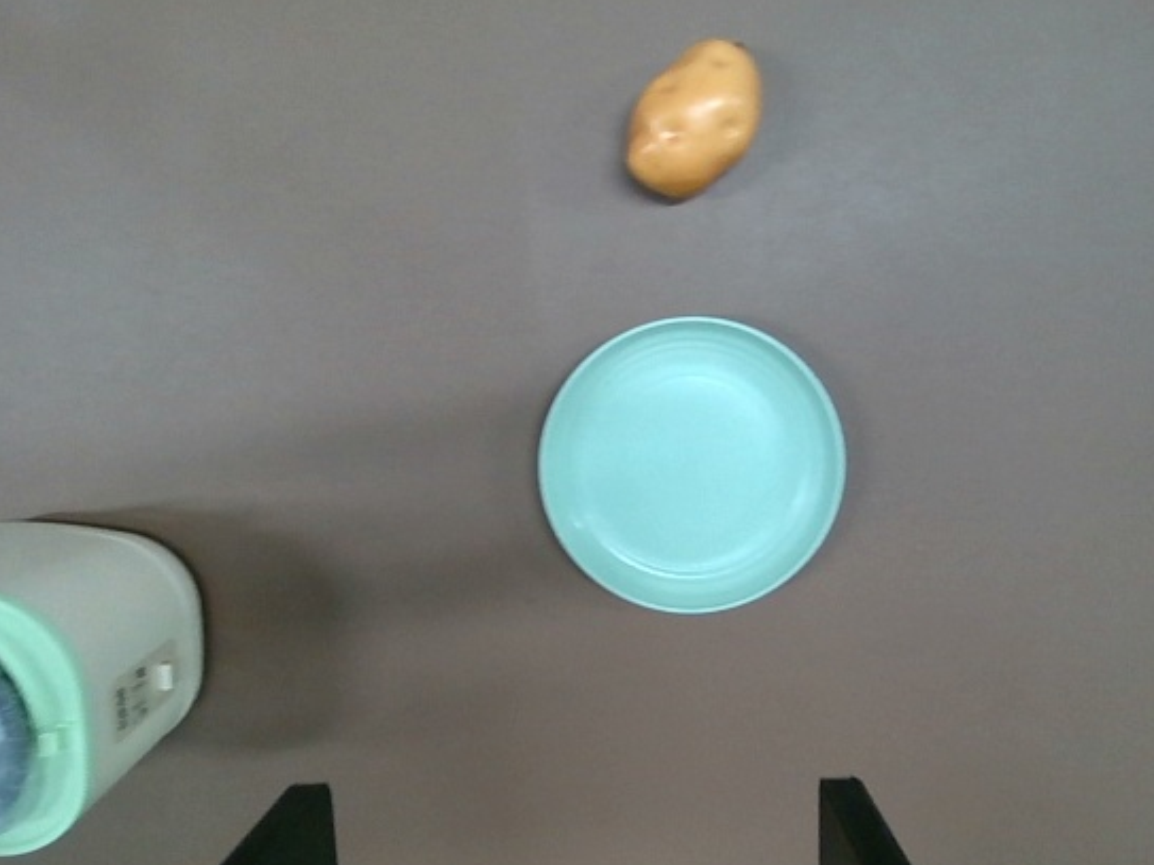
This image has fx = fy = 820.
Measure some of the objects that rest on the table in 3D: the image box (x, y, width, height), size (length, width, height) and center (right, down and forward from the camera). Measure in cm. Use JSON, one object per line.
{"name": "turquoise plate", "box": [540, 317, 306, 297], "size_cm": [19.7, 19.4, 1.9], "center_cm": [7.7, 2.4, 55.1]}

